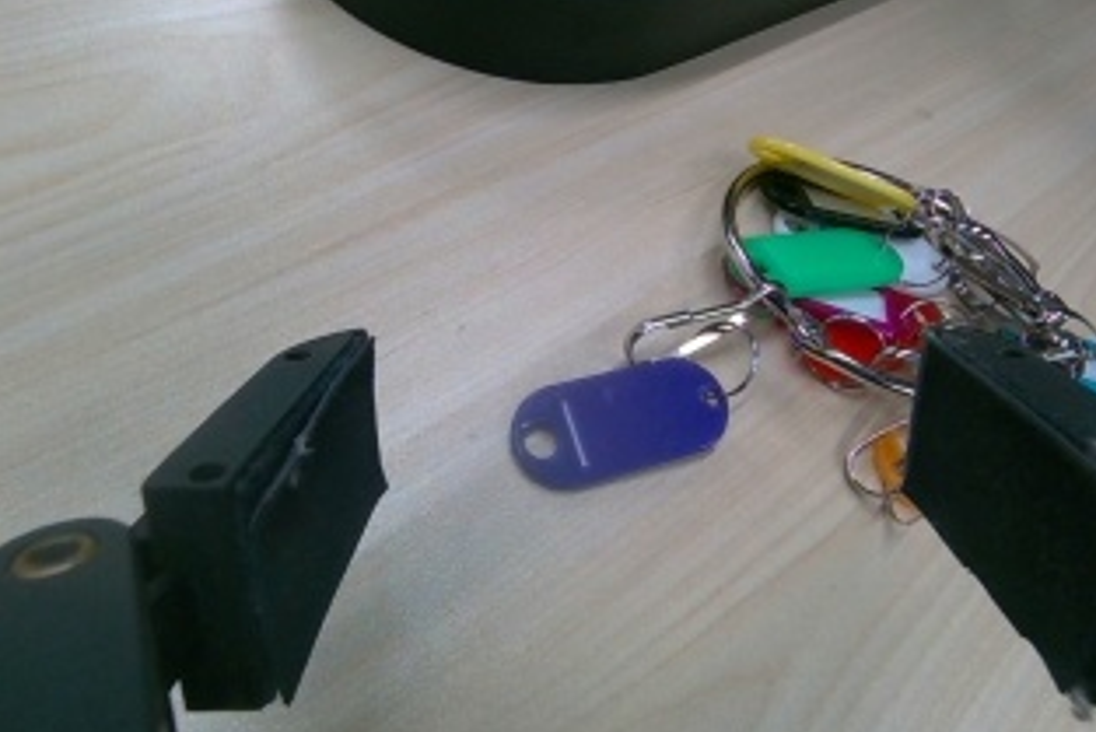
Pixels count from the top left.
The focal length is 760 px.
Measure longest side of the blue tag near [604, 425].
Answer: Approx. 1.9 inches.
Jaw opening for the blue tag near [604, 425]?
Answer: Approx. 0.8 inches.
